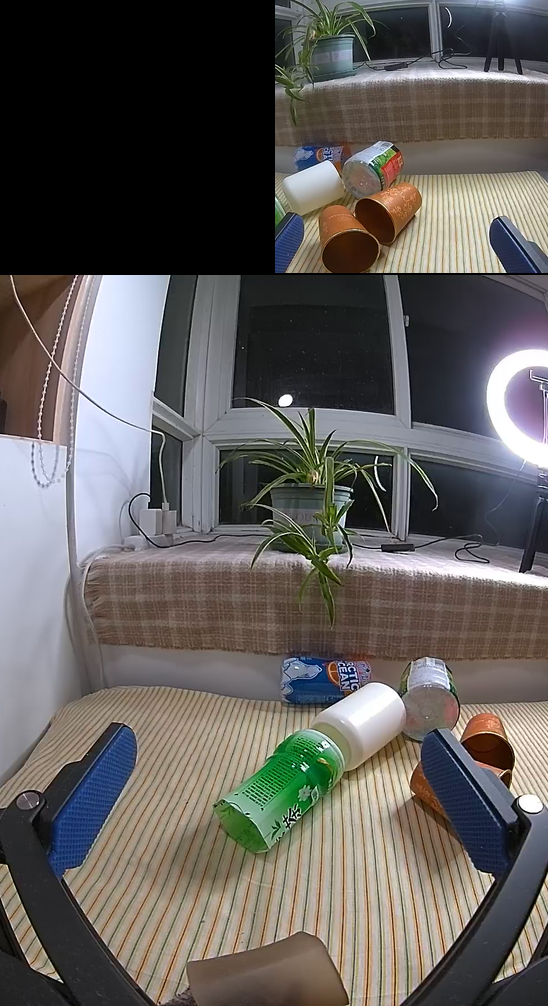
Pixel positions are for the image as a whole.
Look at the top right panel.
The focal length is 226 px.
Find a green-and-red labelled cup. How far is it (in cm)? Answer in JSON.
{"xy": [373, 169], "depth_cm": 36.1}
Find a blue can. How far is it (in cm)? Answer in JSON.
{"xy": [320, 154], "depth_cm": 46.6}
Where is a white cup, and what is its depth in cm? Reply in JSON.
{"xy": [313, 190], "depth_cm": 35.0}
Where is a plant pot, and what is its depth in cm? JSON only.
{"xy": [330, 55], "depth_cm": 54.0}
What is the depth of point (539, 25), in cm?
96.2
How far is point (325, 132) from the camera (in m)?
0.492
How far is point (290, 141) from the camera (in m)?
0.507
